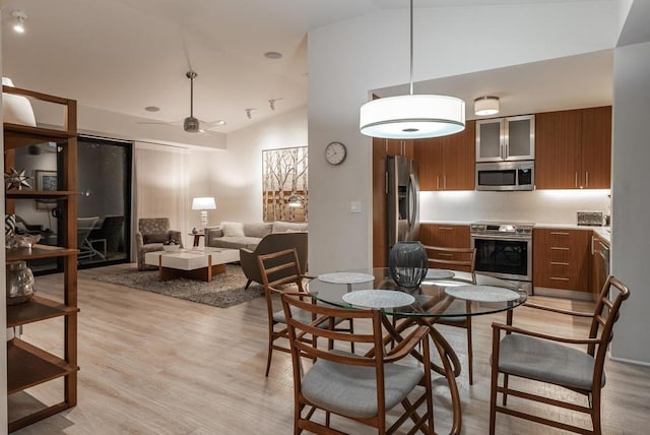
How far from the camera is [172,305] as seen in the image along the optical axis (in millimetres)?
4754

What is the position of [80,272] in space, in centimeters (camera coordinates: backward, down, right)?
(-670, 92, -405)

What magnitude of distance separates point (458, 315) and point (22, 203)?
269 inches

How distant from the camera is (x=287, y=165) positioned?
8.01 m

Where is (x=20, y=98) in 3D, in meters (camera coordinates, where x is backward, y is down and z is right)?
(-2.32, -0.68, -1.74)

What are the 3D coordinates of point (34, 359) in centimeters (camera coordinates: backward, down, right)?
(-247, 86, -178)

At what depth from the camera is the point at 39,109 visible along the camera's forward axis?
604 centimetres

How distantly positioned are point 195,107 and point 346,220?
170 inches

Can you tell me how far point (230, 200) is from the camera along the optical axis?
8992 millimetres

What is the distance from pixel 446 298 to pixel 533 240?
3428mm

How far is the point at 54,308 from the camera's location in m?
2.35

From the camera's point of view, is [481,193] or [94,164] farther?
[94,164]

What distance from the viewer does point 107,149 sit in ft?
24.7

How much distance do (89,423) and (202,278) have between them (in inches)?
150

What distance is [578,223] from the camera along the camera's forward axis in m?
5.06

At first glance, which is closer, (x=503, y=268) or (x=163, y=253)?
(x=503, y=268)

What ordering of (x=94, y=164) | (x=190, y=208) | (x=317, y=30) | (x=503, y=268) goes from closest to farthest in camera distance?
(x=317, y=30) → (x=503, y=268) → (x=94, y=164) → (x=190, y=208)

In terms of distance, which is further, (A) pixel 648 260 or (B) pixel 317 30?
(B) pixel 317 30

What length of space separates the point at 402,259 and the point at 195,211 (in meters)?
7.40

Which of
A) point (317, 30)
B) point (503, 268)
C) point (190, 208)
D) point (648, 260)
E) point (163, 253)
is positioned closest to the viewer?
point (648, 260)

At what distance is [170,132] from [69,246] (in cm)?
597

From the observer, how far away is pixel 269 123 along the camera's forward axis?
831cm

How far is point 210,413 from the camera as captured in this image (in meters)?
2.38
